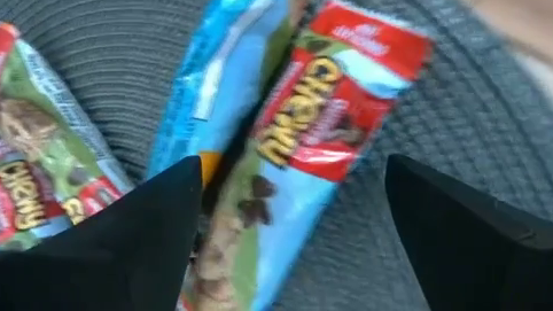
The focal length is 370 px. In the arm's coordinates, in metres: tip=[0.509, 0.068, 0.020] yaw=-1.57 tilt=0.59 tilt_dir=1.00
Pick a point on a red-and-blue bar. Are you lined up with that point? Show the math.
Red-and-blue bar: at (311, 146)
Where the gripper would land: (295, 168)
Offset right in the image ≈ 0.007 m
Offset up in the image ≈ 0.008 m
Image right, in the arm's axes = (cos(yaw), sin(yaw)) = (cos(-1.57), sin(-1.57)) = (0.001, -1.000)
Image up, in the arm's axes = (-sin(yaw), cos(yaw)) = (1.000, 0.001)
Move = offset right × image right + offset up × image up = 0.007 × (0.001, -1.000) + 0.008 × (1.000, 0.001) = (0.008, -0.007) m
New position = tip + move = (0.509, 0.068) + (0.008, -0.007) = (0.517, 0.061) m
Distance to move = √(0.008² + (-0.007)²) = 0.011 m
Lined up (within 0.02 m)? 0.011 < 0.02, so yes
